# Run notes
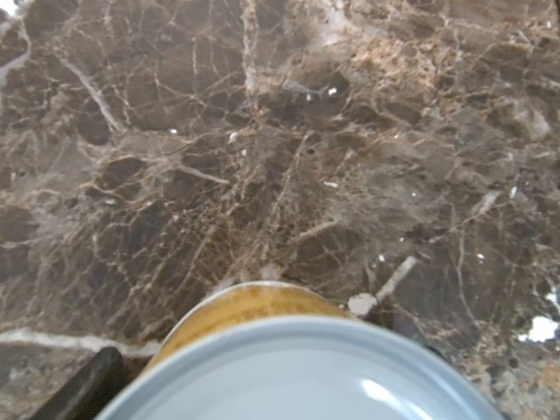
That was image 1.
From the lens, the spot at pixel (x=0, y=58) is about 0.105 m away.
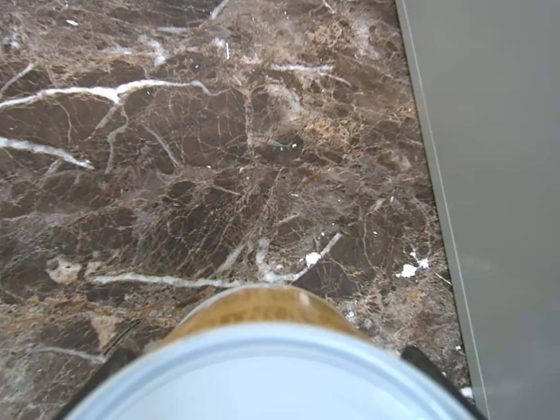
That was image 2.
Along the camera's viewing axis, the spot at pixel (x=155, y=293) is 0.182 m out.
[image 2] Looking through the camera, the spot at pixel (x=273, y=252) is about 0.201 m away.
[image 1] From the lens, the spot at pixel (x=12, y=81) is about 0.105 m away.
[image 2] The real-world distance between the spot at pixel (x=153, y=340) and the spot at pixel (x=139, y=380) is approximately 0.125 m.
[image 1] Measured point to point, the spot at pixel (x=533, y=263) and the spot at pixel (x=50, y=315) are 0.161 m apart.
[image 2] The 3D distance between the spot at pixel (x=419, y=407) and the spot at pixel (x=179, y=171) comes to 0.170 m.
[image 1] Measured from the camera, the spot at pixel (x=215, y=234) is 0.109 m away.
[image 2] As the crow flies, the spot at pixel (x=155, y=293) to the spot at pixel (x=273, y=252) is 0.070 m.
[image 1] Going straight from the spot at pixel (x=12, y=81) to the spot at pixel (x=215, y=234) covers 0.085 m.
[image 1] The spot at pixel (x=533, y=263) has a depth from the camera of 0.122 m.
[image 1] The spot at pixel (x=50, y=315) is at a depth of 0.100 m.
